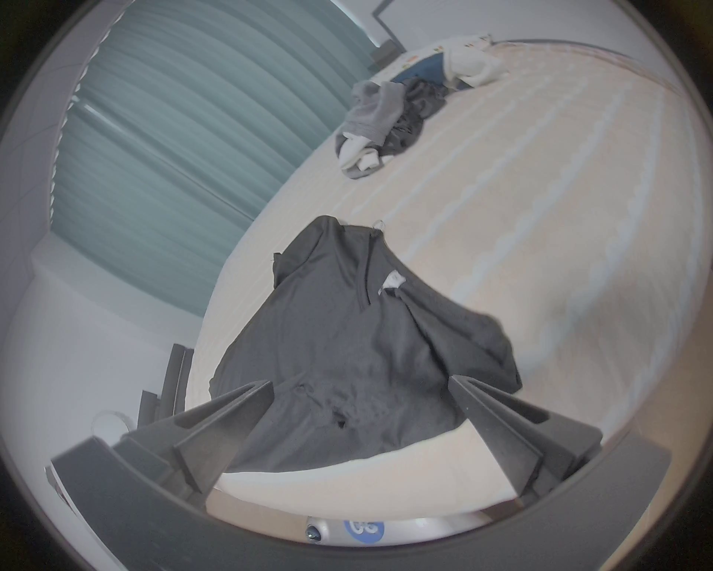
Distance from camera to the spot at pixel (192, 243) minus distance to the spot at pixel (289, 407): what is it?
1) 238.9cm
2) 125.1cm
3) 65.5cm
2
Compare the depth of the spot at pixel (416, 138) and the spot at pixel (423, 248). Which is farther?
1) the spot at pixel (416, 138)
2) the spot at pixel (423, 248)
1
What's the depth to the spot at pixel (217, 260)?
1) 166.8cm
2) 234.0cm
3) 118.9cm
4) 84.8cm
1
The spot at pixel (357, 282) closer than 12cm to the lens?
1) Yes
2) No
2
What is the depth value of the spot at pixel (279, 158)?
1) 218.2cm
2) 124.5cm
2
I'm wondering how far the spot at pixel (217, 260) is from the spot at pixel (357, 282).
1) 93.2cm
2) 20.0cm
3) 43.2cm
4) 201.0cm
4
